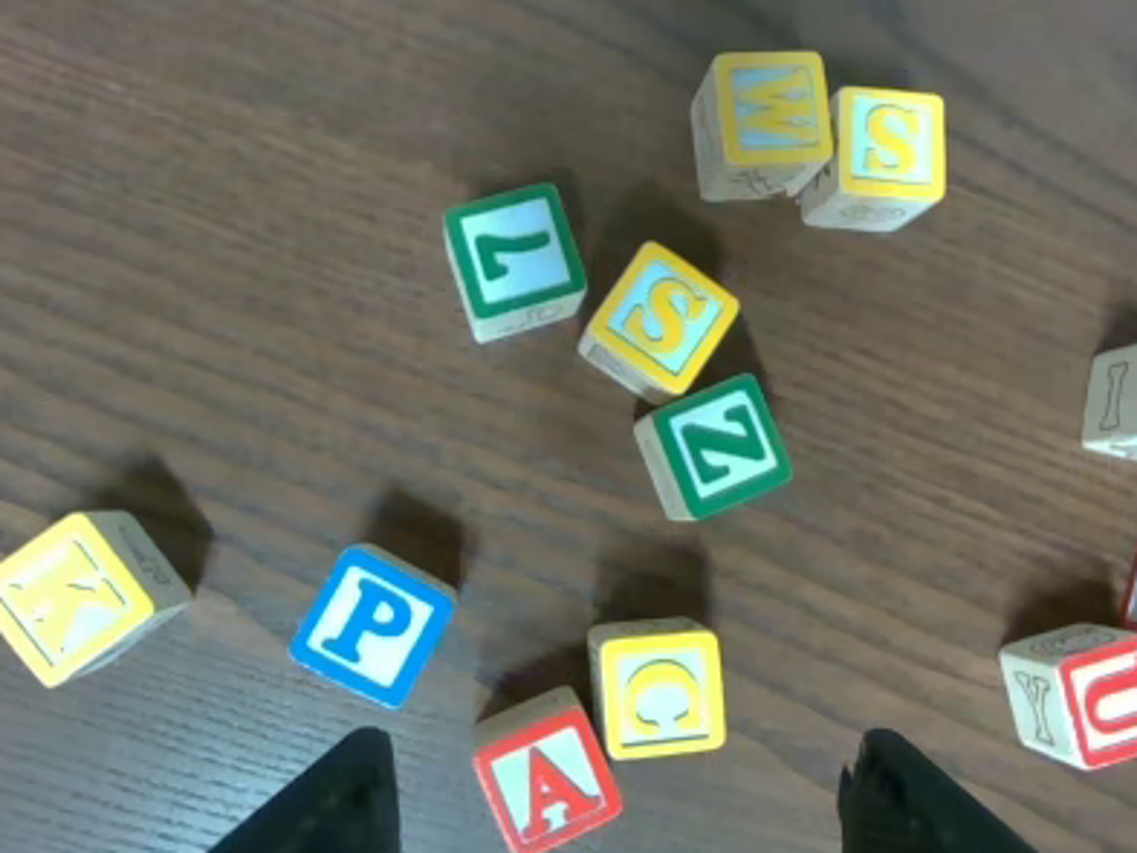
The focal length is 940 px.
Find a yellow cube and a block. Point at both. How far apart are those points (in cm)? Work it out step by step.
Yellow cube: at (655, 657), depth ≈ 23.4 cm
Block: at (82, 591), depth ≈ 21.6 cm
Gap across the image ≈ 13.5 cm
Depth gap = 23.4 - 21.6 = 1.8 cm
Total distance = √(gap across the image² + depth gap²) = √(13.5² + 1.8²) = 13.6 cm
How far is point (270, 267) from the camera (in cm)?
25.7
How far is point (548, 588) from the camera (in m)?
0.26
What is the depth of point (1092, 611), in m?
0.28
